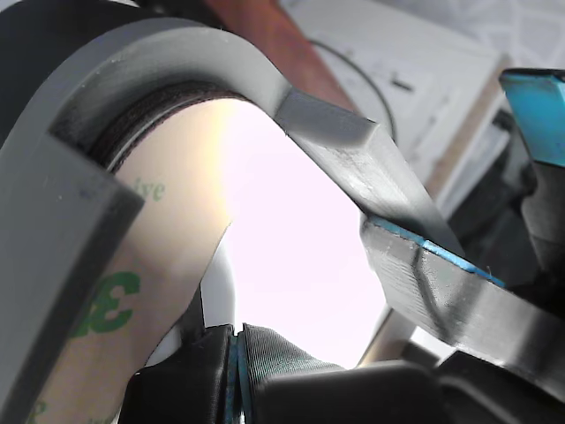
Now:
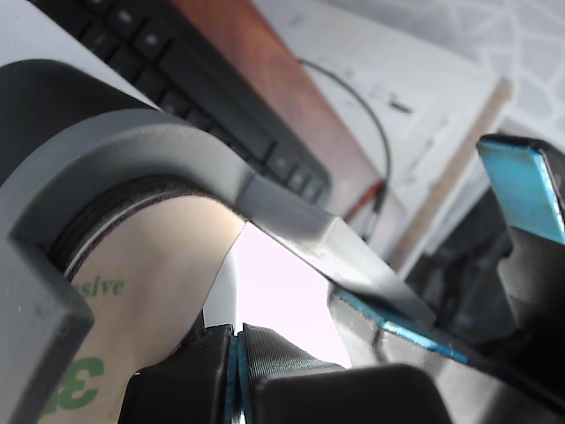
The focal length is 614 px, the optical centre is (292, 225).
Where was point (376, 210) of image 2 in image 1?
hidden
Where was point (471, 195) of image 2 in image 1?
[474, 173]
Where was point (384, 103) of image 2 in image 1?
[386, 82]
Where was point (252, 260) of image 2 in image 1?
[290, 176]
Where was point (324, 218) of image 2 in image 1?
[365, 125]
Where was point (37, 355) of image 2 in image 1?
[79, 244]
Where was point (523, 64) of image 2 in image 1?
[522, 42]
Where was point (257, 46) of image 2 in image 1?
[262, 18]
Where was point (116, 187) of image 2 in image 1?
[158, 89]
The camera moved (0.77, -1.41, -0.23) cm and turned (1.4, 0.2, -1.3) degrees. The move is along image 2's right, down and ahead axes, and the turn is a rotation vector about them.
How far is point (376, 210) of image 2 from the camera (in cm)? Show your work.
In image 1: hidden, so can't triangulate
Depth ≈ 95.5 cm
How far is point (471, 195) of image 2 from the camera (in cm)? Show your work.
In image 1: (474, 173)
Lens distortion: too large to triangulate
Depth ≈ 206.6 cm
